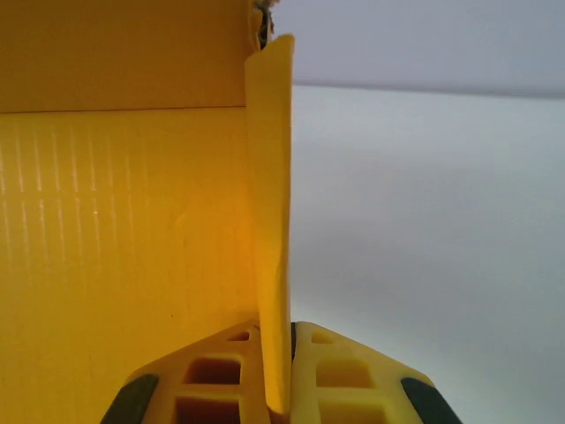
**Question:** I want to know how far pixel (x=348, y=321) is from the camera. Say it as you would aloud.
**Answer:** thirty-three centimetres

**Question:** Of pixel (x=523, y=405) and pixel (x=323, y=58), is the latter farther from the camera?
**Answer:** yes

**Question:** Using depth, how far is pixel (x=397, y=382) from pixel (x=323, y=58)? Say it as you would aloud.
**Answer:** sixty-seven centimetres

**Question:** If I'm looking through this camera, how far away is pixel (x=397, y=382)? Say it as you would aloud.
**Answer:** six centimetres

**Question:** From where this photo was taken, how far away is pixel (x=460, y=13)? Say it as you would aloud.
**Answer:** forty-four centimetres

